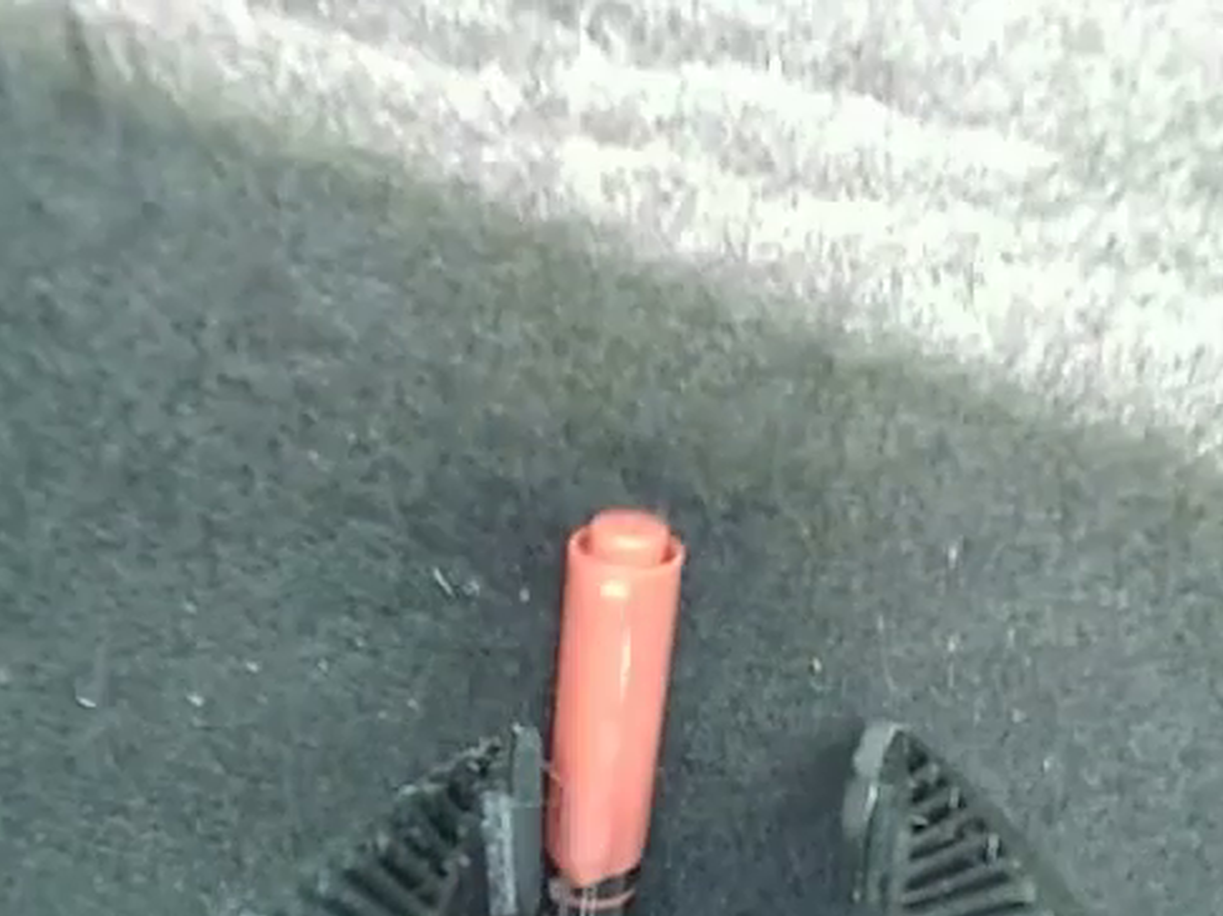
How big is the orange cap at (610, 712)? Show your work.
Physical span ≈ 4.2 cm
Opposite edges: (595, 883), (629, 511)
Span in the image = √((629 - 595)² + (883 - 511)²) = 374 px
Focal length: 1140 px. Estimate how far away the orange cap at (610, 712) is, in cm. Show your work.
Depth = focal length × physical span / span in the image = 1140 × 4.2 / 374 = 12.8 cm
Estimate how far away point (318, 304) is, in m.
0.123
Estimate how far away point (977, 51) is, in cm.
11.0
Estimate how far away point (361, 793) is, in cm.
14.7
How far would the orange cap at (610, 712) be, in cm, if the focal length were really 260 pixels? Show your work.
Depth = focal length × physical span / span in the image = 260 × 4.2 / 374 = 2.9 cm
